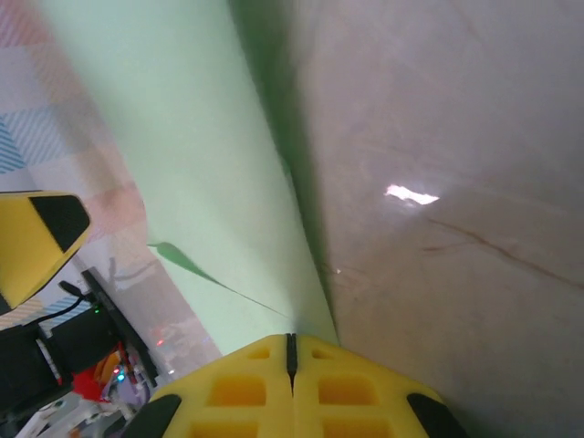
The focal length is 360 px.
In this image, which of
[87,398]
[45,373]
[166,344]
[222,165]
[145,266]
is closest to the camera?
[222,165]

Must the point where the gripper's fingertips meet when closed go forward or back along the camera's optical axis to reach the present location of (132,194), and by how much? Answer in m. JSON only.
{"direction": "forward", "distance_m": 0.066}

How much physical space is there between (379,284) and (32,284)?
17.1 cm

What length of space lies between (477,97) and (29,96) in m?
0.310

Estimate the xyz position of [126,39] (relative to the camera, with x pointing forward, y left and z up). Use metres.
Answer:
(0.094, 0.042, 0.048)

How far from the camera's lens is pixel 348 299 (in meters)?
0.072

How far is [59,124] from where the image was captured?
0.709 ft

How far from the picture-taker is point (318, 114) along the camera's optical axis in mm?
57

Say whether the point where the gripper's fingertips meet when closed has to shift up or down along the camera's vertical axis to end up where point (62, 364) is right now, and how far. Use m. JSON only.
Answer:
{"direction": "down", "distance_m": 0.122}

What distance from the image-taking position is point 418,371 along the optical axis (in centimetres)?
6.5

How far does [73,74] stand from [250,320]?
12.6 centimetres

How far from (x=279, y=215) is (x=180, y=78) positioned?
3.9cm

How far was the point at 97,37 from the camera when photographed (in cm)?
11.0

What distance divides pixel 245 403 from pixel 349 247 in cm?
3.7

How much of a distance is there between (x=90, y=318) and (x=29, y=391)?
8.8cm

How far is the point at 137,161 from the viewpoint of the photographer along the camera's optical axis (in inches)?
5.11

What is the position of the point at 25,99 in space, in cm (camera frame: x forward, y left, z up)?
(27.8, 20.6, 9.5)

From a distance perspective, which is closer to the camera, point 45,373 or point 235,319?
point 235,319

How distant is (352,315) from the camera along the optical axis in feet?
0.241

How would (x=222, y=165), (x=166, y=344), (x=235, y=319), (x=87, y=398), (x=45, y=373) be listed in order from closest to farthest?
1. (x=222, y=165)
2. (x=235, y=319)
3. (x=166, y=344)
4. (x=45, y=373)
5. (x=87, y=398)

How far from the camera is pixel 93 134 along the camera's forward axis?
16.7 centimetres

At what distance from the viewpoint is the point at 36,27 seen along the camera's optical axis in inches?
6.32

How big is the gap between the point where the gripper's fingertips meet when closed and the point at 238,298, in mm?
28

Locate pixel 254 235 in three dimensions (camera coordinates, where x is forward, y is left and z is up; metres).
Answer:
(0.086, 0.008, -0.004)

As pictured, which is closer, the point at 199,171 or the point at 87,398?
the point at 199,171

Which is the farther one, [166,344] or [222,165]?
[166,344]

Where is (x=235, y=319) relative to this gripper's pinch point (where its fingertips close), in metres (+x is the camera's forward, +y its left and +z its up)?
(0.030, 0.019, 0.001)
